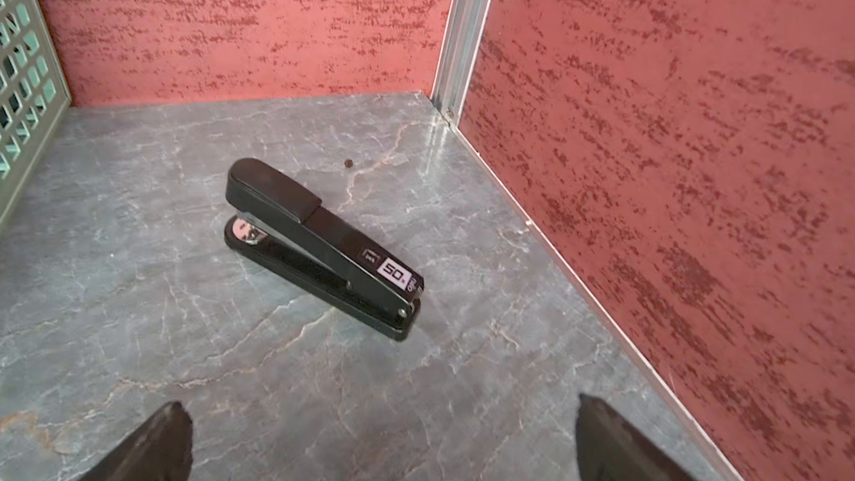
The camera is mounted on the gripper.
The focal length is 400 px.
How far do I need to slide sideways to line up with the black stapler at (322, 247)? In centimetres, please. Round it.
Left 4 cm
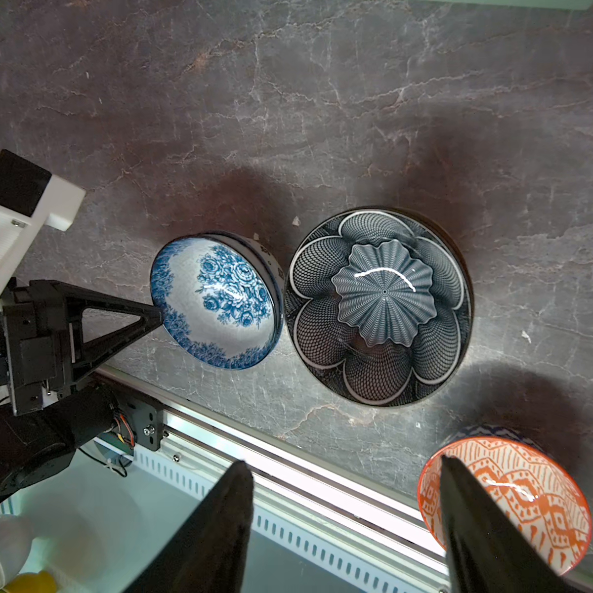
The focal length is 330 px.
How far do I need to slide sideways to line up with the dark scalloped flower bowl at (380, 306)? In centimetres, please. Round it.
Right 3 cm
